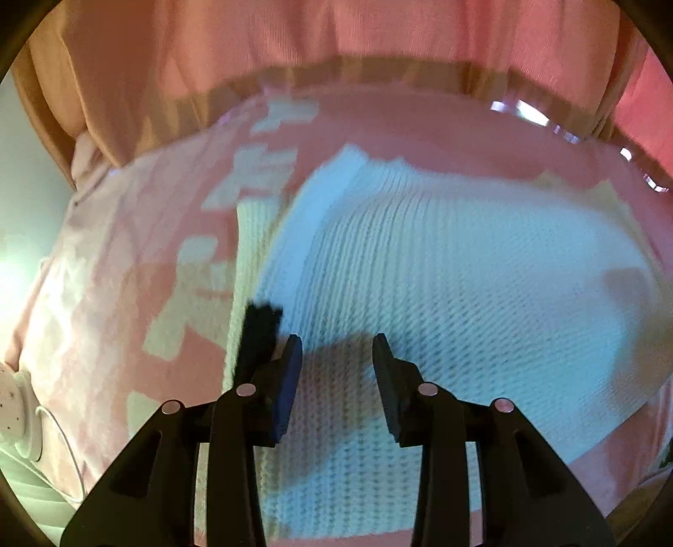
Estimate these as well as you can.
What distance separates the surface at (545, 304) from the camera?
13.0 cm.
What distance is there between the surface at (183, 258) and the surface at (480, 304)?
23.3 cm.
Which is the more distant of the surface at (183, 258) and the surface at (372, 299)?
The surface at (183, 258).
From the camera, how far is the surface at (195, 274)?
19.2 cm.
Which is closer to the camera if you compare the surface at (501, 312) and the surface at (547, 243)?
The surface at (501, 312).
